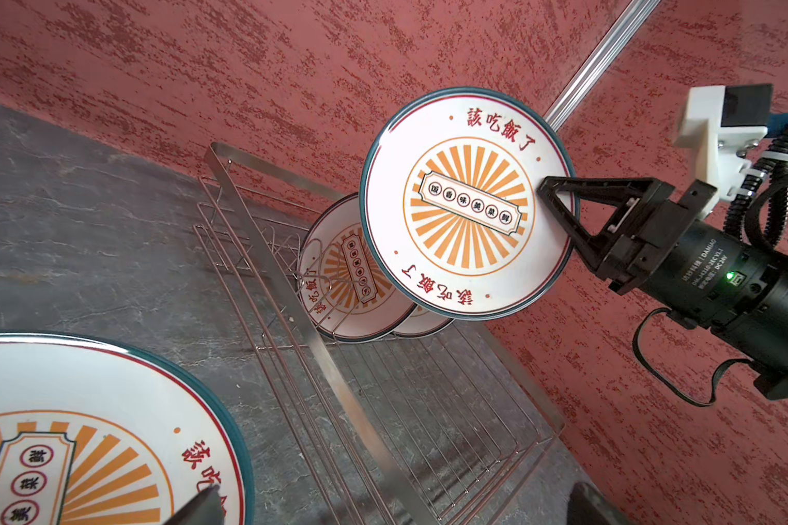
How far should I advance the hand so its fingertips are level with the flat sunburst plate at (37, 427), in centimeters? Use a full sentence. Ignoring sideways offset, the flat sunburst plate at (37, 427) is ahead of the fingertips along the gripper's axis by 8.3 cm.
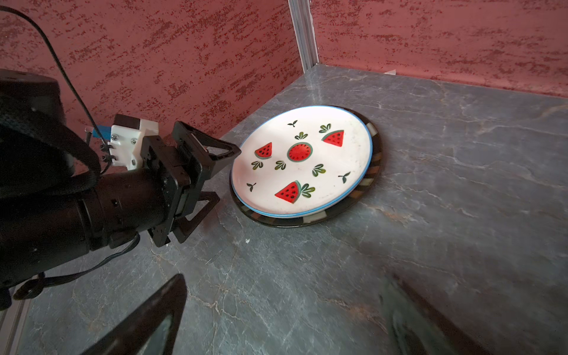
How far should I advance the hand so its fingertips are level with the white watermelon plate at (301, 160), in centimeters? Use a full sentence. Ignoring sideways offset, the white watermelon plate at (301, 160) is ahead of the fingertips along the gripper's axis by 20.4 cm.
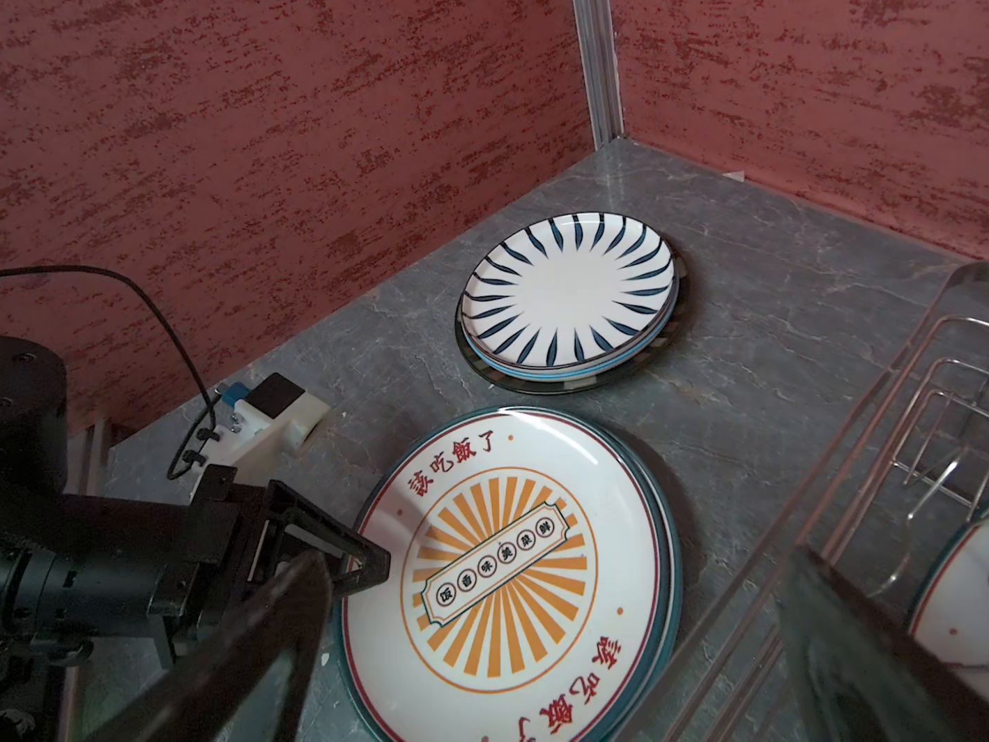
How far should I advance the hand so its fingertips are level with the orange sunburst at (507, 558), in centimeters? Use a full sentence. Ignoring sideways offset, the orange sunburst at (507, 558) is ahead of the fingertips along the gripper's axis by 14.1 cm.
